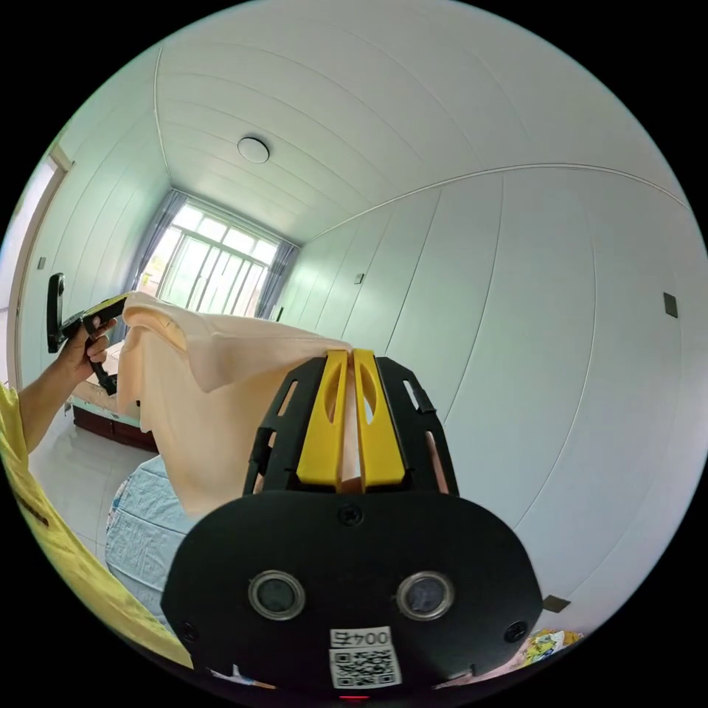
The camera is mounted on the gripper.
**Identify the one closer to the camera: the spot at (526, 408) or the spot at (324, 268). Tell me briefly.**
The spot at (526, 408), by the look of it.

**Identify the one closer to the camera: the spot at (409, 281) or the spot at (313, 255). Tell me briefly.**
The spot at (409, 281), by the look of it.

**Identify the one closer to the camera: the spot at (394, 228) or the spot at (282, 306). Tell me briefly.**
The spot at (394, 228), by the look of it.

**Using depth, how far is the spot at (324, 268) from the spot at (526, 408)? Tell me briefly.**
Looks like 8.5ft.

**What is the distance between the camera and the spot at (486, 467)? Tell me briefly.**
Around 2.8ft.

